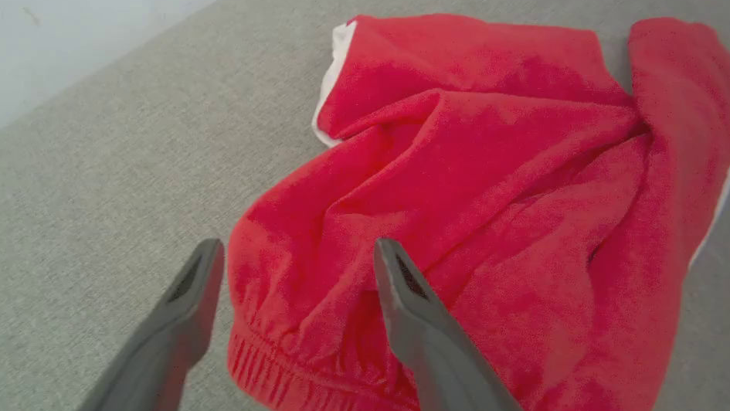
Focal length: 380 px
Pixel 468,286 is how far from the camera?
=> 15.9 cm
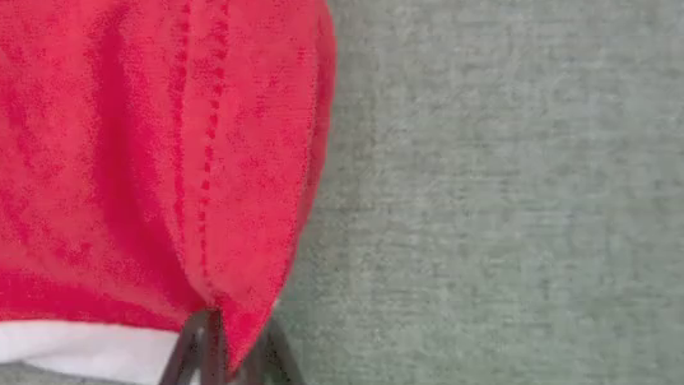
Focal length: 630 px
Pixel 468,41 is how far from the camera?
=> 11.4 cm
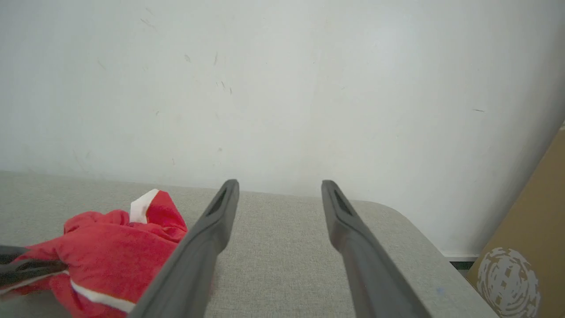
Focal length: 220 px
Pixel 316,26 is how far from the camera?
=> 47.0 cm
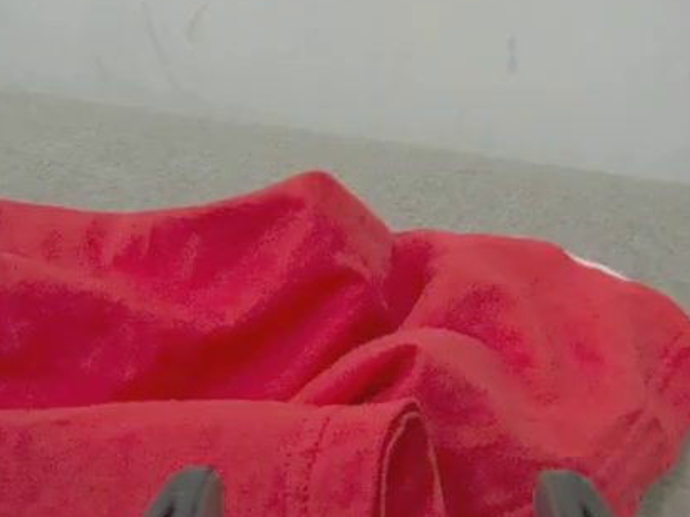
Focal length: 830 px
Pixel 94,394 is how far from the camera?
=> 22.4 cm
